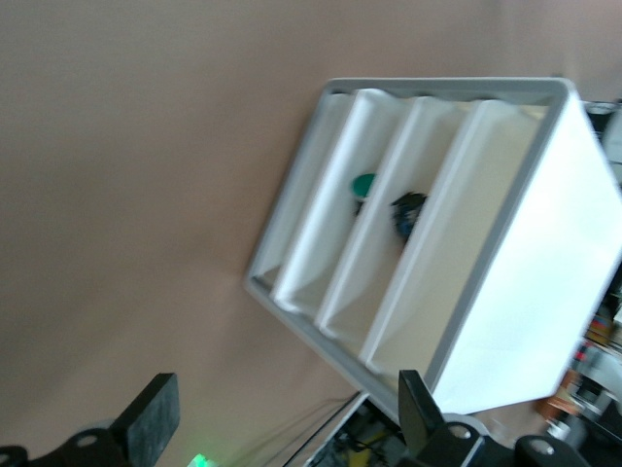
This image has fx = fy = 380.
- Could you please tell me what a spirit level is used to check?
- Whether a surface is level or plumb
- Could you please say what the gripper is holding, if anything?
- The gripper's jaws are open and it isn't holding anything.
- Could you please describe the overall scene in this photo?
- A white, box-like unit with a grey rim and sloping inner dividers appears tilted against a plain brownish surface. A couple of small items, one green and one dark, sit between the dividers. Dark gripper parts show along the bottom edge, with blurry clutter at the right.
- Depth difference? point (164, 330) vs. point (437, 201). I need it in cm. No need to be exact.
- Approx. 14 cm.
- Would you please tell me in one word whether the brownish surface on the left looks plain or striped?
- Plain
